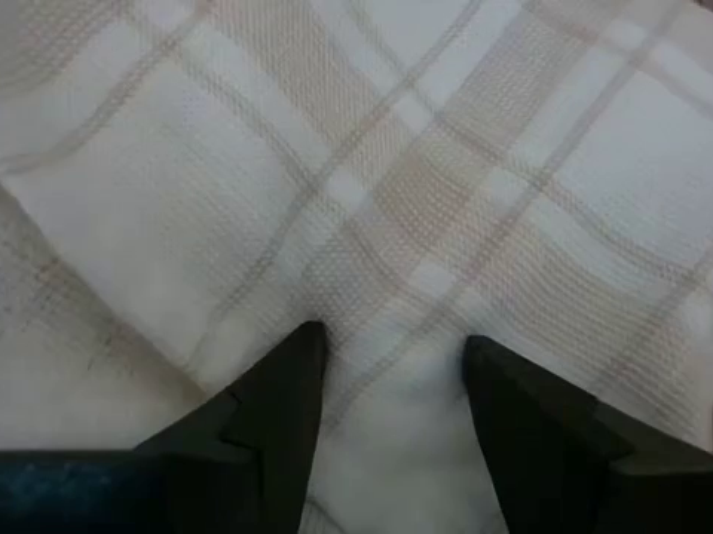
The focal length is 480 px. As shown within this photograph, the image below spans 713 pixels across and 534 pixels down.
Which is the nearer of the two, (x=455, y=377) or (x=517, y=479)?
(x=517, y=479)

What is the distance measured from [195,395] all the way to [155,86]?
0.225ft

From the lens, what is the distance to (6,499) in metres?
0.03

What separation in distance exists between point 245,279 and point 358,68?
5.8 centimetres

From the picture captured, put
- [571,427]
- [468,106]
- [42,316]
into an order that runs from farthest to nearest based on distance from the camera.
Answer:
[468,106] → [42,316] → [571,427]

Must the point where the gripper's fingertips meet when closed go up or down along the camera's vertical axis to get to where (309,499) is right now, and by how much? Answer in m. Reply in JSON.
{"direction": "down", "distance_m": 0.033}

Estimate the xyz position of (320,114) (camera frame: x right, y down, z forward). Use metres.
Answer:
(-0.009, -0.036, 0.113)

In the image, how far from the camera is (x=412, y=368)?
0.348ft

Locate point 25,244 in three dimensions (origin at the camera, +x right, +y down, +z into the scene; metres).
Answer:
(-0.069, -0.005, 0.098)

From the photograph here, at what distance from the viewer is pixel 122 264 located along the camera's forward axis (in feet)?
0.33

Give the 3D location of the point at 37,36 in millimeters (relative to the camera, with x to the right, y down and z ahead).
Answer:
(-68, -50, 101)

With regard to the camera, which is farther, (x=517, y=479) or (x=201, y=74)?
(x=201, y=74)

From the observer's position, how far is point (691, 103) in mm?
119

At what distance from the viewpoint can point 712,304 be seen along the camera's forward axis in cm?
10.9

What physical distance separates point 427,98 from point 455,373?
0.218ft

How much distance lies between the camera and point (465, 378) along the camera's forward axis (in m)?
0.10

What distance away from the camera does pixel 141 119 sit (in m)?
0.10

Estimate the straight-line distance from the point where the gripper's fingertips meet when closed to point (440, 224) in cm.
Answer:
3.1

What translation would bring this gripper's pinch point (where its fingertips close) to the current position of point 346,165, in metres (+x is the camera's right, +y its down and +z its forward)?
(-0.011, -0.043, 0.003)

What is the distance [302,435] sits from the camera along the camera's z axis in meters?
0.08

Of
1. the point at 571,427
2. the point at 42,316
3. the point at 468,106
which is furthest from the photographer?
the point at 468,106

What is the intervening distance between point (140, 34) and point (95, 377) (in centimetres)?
7.5

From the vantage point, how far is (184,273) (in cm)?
10.4

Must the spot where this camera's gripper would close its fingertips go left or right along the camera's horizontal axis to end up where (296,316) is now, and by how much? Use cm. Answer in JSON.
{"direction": "left", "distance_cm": 2.2}

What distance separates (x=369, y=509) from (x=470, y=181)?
79mm

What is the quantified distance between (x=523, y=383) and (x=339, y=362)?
0.04m

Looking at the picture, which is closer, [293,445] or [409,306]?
[293,445]
